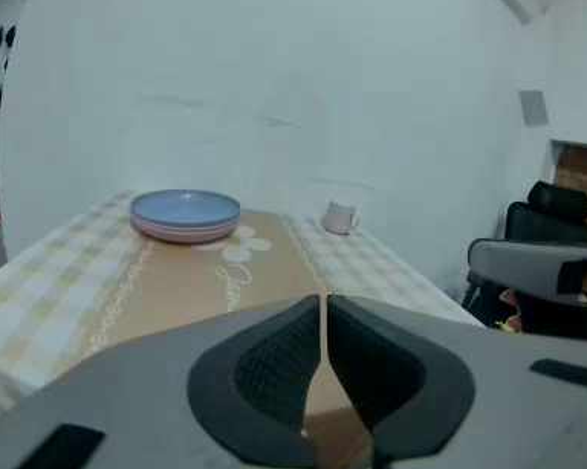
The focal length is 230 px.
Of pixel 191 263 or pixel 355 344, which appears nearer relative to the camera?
pixel 355 344

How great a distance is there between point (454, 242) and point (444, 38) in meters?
0.958

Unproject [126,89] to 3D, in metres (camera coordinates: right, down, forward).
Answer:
(-0.495, -0.387, 0.506)

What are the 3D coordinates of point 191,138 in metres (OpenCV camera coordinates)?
(-0.300, -0.267, 0.606)

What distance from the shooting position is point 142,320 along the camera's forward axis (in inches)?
10.39

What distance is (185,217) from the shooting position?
545 millimetres

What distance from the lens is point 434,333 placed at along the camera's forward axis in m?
0.073

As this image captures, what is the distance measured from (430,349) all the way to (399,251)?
96.6 centimetres

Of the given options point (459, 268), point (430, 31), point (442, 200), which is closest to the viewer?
point (430, 31)

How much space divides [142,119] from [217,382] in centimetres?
73.9

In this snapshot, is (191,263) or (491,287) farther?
(491,287)

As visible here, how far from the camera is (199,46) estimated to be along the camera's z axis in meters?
0.498

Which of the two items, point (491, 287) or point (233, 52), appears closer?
point (233, 52)

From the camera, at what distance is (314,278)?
1.454 ft

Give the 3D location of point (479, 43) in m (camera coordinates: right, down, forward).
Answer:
(0.853, -0.844, 0.625)

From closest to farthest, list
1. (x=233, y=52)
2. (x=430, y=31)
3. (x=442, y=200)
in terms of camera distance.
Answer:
(x=233, y=52), (x=430, y=31), (x=442, y=200)

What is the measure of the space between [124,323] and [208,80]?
61.6 cm

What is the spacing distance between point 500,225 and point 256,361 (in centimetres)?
162.5

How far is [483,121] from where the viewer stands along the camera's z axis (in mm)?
790

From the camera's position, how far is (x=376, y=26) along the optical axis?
55.0 cm

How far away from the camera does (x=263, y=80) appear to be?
1.884 ft

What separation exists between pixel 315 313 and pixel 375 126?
0.768 metres

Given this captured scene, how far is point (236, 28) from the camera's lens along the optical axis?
19.39 inches
